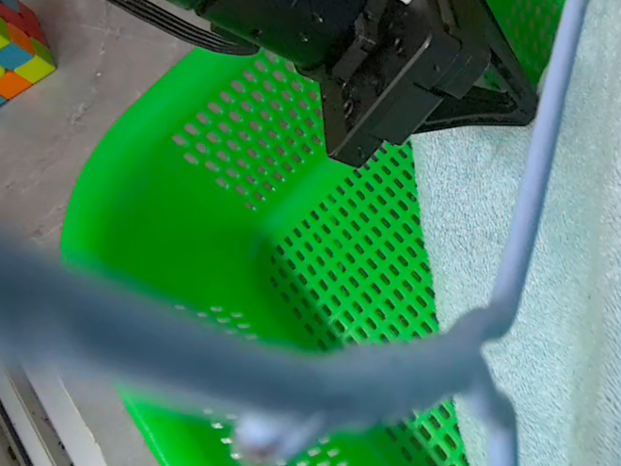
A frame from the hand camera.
Question: Pick the farther one: point x=284, y=73 or point x=407, y=112.
Answer: point x=284, y=73

Question: Say the depth of point x=142, y=64. (in inches)
Answer: 18.7

Question: For this image, determine the depth of point x=230, y=181. (in inches)
Answer: 14.5

